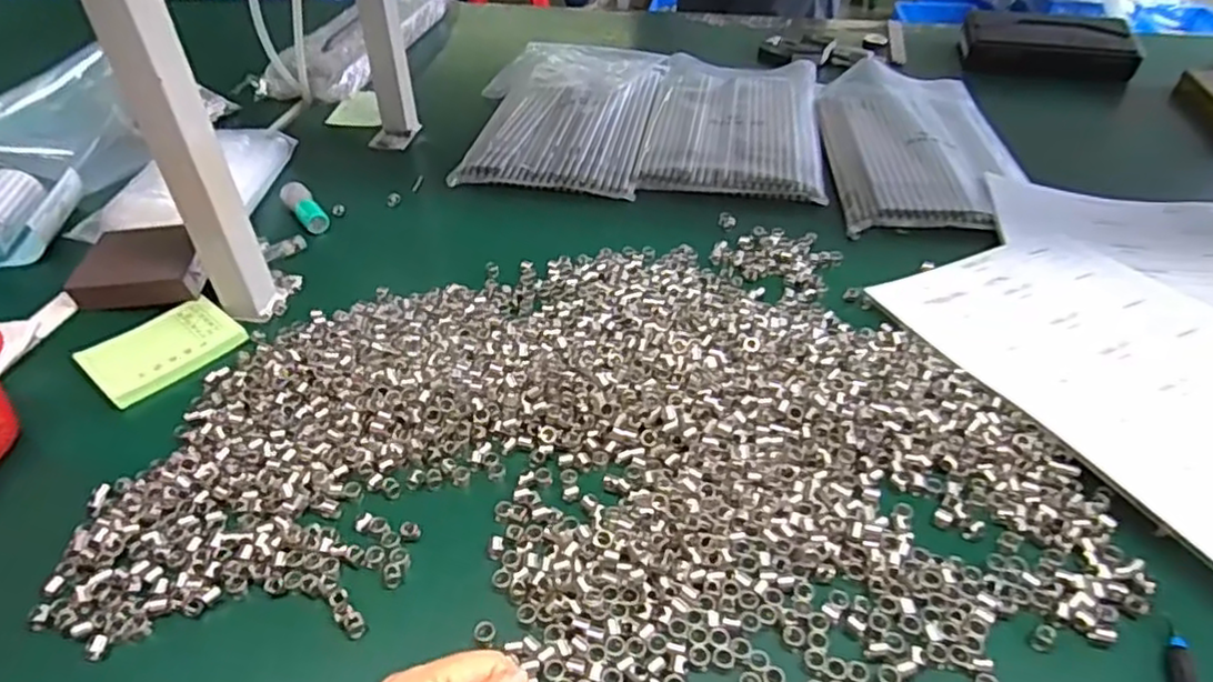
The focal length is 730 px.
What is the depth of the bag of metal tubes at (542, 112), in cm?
82.1
